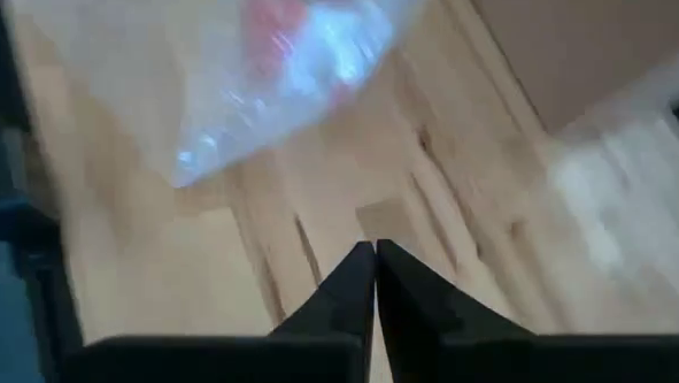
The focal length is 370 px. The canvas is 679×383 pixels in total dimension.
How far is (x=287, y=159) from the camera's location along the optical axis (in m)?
0.288

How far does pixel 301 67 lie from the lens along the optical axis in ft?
1.077

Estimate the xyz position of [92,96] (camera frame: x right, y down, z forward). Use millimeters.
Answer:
(-171, -66, 259)

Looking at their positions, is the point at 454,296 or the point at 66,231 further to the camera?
the point at 66,231

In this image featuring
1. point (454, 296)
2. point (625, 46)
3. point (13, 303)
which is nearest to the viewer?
point (454, 296)

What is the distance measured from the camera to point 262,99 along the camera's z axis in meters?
0.302

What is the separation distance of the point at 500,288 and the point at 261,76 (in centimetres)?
26.4

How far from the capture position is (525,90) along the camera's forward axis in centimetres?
41.9

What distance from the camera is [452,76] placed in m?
0.388

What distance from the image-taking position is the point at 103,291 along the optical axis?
21.6 cm

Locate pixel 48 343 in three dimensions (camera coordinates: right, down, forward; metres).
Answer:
(-0.154, 0.081, 0.198)

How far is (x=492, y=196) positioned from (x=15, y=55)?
38.2 cm

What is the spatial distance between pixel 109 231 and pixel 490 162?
1.043 feet

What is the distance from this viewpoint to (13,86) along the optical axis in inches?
9.64

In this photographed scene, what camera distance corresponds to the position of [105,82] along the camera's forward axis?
266 millimetres

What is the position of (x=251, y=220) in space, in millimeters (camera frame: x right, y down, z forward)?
(-61, 20, 260)

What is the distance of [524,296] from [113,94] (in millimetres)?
355

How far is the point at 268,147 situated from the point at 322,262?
9.6 centimetres

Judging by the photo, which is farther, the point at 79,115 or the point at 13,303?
the point at 79,115

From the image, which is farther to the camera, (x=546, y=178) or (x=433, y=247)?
(x=546, y=178)

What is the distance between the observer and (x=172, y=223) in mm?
243

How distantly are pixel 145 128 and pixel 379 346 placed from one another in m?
0.222

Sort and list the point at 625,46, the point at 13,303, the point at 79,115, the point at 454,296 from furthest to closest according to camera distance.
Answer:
the point at 625,46, the point at 79,115, the point at 13,303, the point at 454,296
